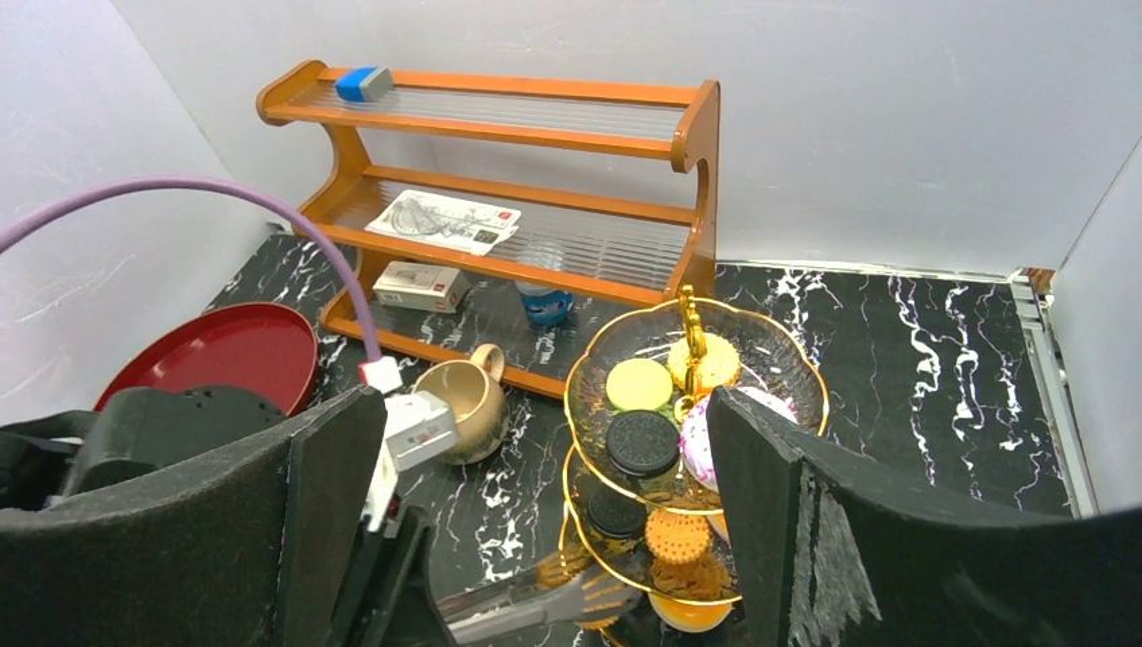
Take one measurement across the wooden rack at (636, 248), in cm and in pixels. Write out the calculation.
True size ≈ 20.0 cm
Edge pixels: (481, 273), (491, 77)
Size in the image = √((491 - 481)² + (273 - 77)²) = 196 px
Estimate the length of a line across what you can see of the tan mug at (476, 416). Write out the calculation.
True size ≈ 10.5 cm
Edge pixels: (454, 360), (491, 452)
Size in the image = √((491 - 454)² + (452 - 360)²) = 99 px
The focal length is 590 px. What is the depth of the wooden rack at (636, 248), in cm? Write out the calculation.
Distance from the camera = focal length × true size / size in the image = 590 × 20.0 / 196 = 60.2 cm
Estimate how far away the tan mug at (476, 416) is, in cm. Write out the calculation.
Distance from the camera = focal length × true size / size in the image = 590 × 10.5 / 99 = 62.6 cm
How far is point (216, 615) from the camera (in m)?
0.079
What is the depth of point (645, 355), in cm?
40.8
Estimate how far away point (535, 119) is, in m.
0.544
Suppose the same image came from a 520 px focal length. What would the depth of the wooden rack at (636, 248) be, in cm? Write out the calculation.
Distance from the camera = focal length × true size / size in the image = 520 × 20.0 / 196 = 53.1 cm
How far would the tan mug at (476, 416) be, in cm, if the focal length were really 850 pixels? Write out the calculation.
Distance from the camera = focal length × true size / size in the image = 850 × 10.5 / 99 = 90.2 cm
